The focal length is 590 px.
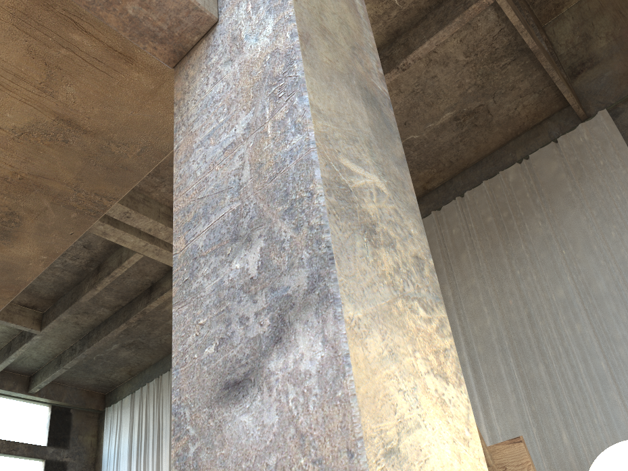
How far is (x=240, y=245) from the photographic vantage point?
1922mm

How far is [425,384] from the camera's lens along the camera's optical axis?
1647 mm

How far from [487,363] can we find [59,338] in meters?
11.8

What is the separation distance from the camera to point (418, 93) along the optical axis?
1101 cm

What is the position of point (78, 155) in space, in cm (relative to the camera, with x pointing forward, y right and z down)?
(389, -151, -50)

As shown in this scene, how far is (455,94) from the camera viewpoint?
1114cm

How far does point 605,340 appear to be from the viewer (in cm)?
917

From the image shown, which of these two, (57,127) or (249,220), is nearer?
(249,220)

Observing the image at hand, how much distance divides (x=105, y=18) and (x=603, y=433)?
886 centimetres

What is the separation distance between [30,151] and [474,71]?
340 inches

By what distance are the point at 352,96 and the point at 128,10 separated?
1.04m

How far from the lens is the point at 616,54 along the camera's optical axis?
11397 mm

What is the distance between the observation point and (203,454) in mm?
1643

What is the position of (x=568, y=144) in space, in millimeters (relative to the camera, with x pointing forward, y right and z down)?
(11120, 4649, -1643)

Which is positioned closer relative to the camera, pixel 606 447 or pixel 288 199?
pixel 288 199

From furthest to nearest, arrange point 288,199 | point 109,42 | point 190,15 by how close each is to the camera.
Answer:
point 109,42, point 190,15, point 288,199

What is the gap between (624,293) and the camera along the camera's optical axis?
30.5ft

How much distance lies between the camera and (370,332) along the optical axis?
156 cm

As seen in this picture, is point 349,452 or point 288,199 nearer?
point 349,452

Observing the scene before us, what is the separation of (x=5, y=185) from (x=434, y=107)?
8694 mm

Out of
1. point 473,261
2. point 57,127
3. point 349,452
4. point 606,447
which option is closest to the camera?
point 349,452

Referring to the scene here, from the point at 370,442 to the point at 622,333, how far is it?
29.8 feet

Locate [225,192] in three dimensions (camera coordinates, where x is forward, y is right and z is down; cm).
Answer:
(211, -31, -15)
